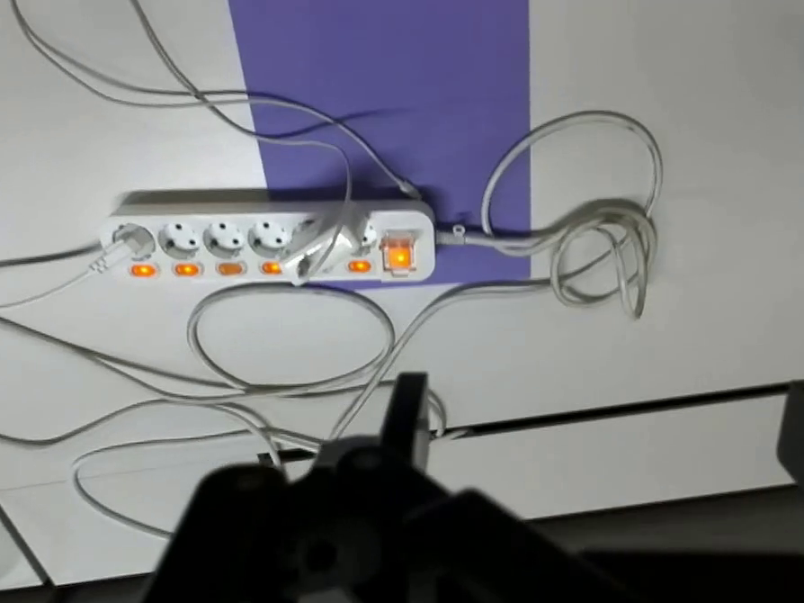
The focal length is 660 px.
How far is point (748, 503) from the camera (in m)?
0.90
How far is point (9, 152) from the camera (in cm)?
61.4
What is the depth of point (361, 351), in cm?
74.5
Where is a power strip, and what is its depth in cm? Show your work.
Location: (232, 241)
Edges: (267, 201), (267, 280)
Span in the image = 280 - 201 = 79 px
Physical span ≈ 7.7 cm
Depth = focal length × physical span / span in the image = 660 × 7.7 / 79 = 64.3 cm
